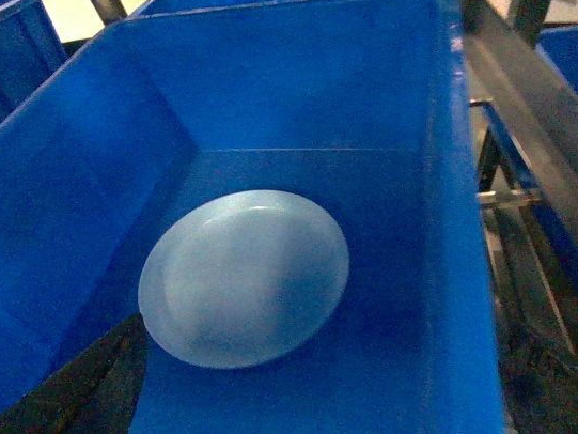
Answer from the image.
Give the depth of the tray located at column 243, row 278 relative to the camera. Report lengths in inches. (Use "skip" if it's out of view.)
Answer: 15.5 inches
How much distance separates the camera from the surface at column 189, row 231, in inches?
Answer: 17.0 inches
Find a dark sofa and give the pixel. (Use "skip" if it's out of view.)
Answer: skip
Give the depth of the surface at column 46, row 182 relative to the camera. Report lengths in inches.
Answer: 14.1 inches
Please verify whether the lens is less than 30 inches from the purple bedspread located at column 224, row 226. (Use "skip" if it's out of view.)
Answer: skip
